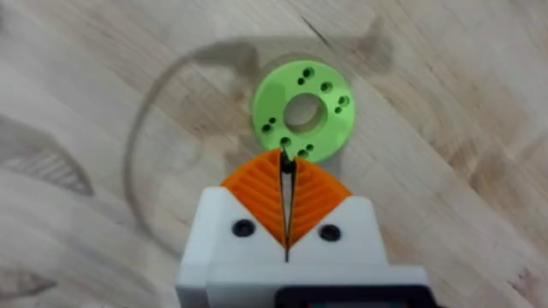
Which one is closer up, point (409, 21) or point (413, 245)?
point (409, 21)

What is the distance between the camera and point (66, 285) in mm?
302

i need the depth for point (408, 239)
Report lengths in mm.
331

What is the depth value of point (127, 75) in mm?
254

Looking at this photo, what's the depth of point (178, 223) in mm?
297

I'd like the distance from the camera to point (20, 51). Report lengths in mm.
240

